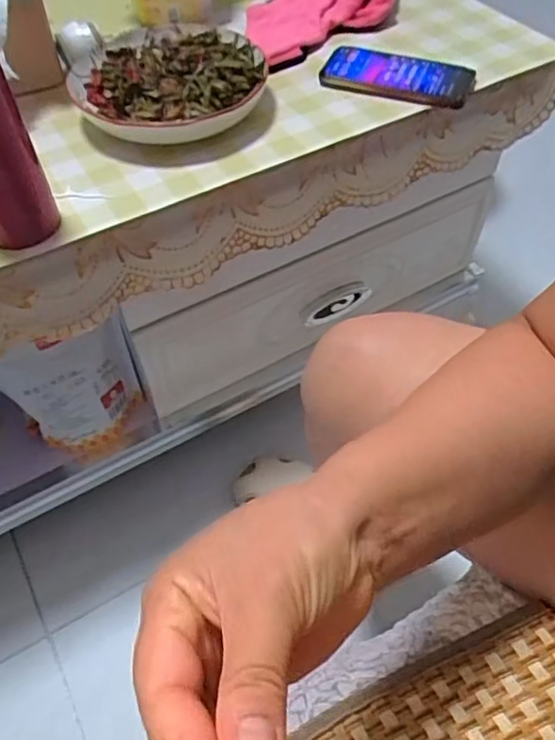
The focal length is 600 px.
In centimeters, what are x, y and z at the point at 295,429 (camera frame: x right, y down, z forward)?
(3.0, 9.7, 97.3)

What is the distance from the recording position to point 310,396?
49.1 cm

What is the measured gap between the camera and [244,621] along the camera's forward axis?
20.0 centimetres

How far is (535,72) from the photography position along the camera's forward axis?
720 millimetres

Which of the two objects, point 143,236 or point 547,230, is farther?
point 547,230

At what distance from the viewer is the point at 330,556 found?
221mm

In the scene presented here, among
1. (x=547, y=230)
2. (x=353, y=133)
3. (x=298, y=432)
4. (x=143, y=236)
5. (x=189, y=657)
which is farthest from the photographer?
(x=547, y=230)

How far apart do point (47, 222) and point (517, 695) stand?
0.517 metres

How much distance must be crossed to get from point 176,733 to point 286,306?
0.658m

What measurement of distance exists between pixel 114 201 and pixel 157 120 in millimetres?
109

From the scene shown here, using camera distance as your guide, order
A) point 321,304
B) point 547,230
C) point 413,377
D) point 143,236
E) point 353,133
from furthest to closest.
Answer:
point 547,230 > point 321,304 > point 353,133 > point 143,236 > point 413,377

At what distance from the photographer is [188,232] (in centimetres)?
60.2

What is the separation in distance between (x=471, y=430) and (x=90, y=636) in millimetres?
709

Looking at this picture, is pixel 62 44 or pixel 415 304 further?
pixel 415 304

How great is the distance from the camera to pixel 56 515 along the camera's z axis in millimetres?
873

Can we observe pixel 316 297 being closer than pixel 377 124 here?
No

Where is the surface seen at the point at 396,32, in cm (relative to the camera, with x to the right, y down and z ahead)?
(15.7, -44.5, 78.6)

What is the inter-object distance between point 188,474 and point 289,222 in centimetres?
44.9

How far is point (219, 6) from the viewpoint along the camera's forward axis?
34.63 inches

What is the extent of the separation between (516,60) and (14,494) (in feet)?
2.770

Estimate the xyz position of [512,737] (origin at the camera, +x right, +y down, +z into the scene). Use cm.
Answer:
(13.9, 21.8, 35.9)

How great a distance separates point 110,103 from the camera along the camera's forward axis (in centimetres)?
64.2

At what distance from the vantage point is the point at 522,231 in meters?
1.821
